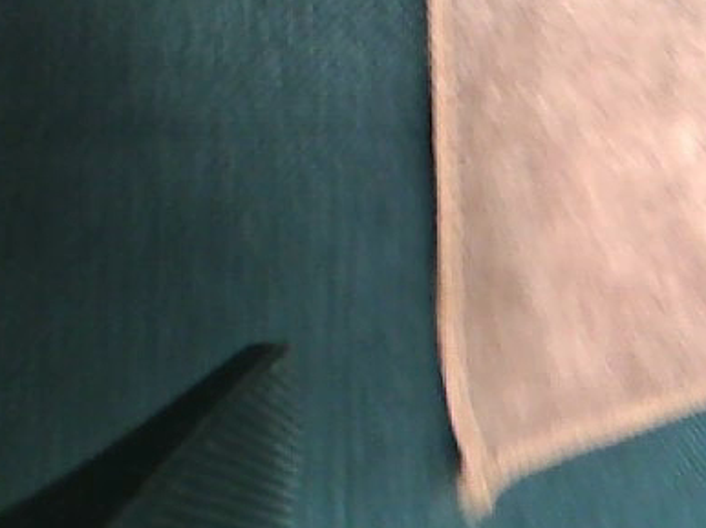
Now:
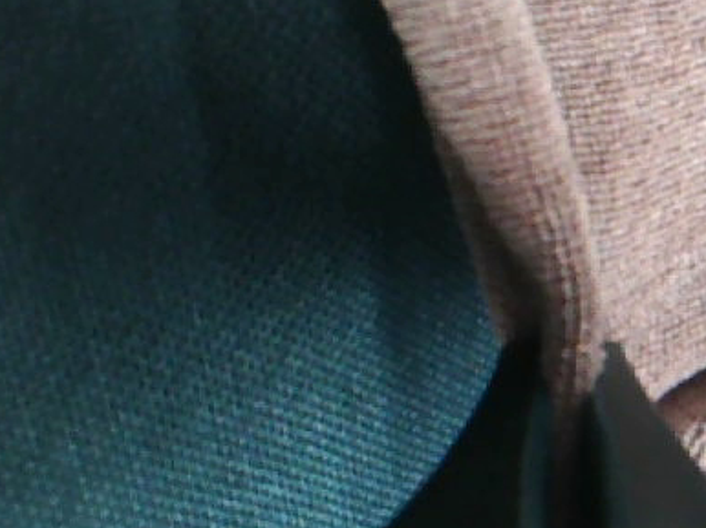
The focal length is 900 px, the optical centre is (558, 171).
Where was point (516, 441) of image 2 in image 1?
on the gripper
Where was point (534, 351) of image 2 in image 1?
on the gripper
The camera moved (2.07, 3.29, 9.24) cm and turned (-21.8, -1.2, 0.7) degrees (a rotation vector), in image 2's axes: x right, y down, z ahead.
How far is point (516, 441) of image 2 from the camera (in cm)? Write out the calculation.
Match in image 1: it moves with the camera, so can't triangulate
Depth ~ 8.9 cm
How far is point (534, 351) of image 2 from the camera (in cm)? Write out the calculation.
Match in image 1: it moves with the camera, so can't triangulate
Depth ~ 11.2 cm
